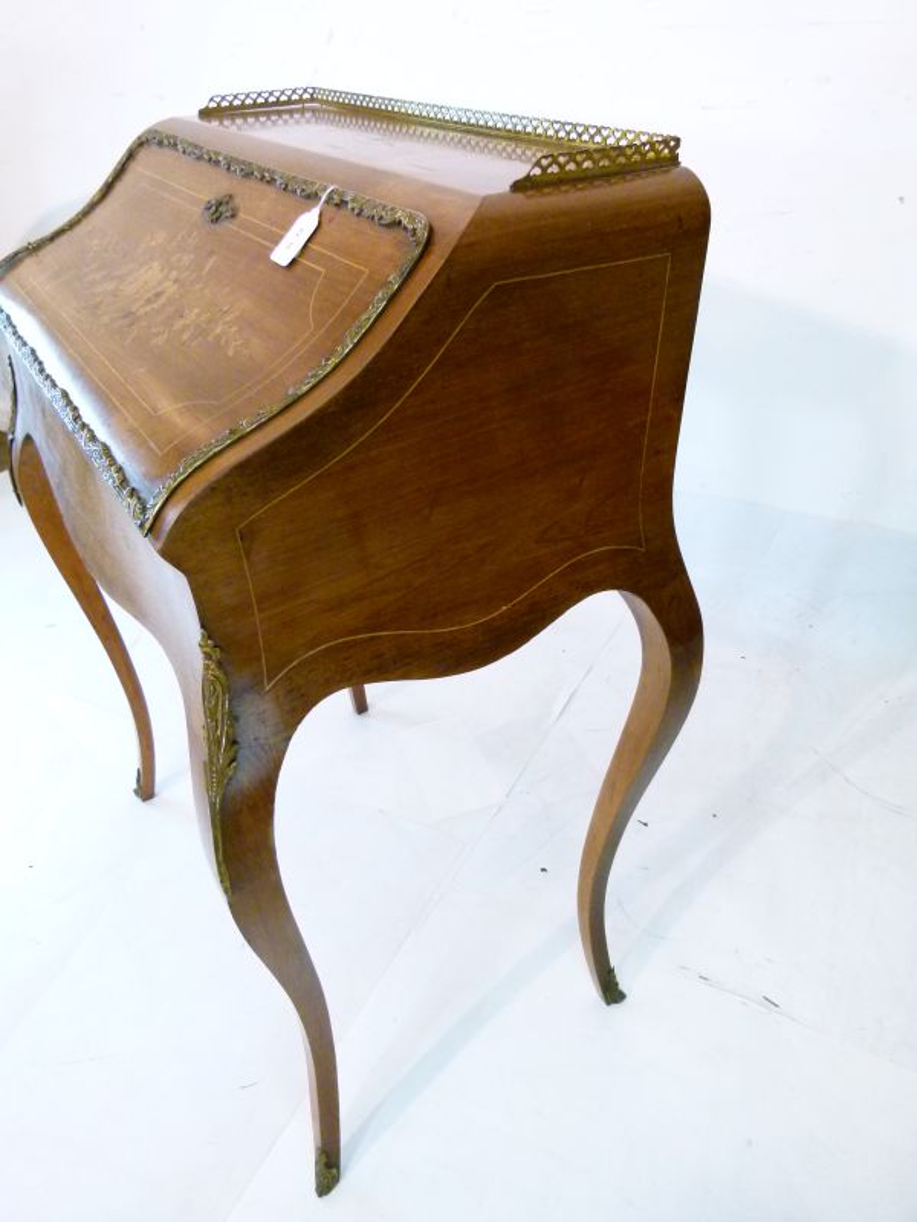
Question: What's the camera depth reading for the spot at pixel 350,455?
(A) 107 centimetres (B) 170 centimetres
Answer: (A) 107 centimetres

Question: Okay, the cabriole leg located at 265,886 versus the spot at pixel 612,1013: which one's closer to the camera?
(A) the cabriole leg located at 265,886 (B) the spot at pixel 612,1013
Answer: (A) the cabriole leg located at 265,886

Question: Is the spot at pixel 404,284 nearer than 150 centimetres to the camera or not?
(A) Yes (B) No
Answer: (A) Yes

Question: Estimate the true distance between the spot at pixel 404,284 and the cabriole leg located at 265,886.
(A) 98 centimetres (B) 48 centimetres (C) 24 centimetres
Answer: (B) 48 centimetres

Question: Along the viewing direction, how far away is the spot at pixel 514,538?
(A) 29 centimetres (B) 14 centimetres (C) 59 centimetres (D) 120 centimetres
Answer: (D) 120 centimetres

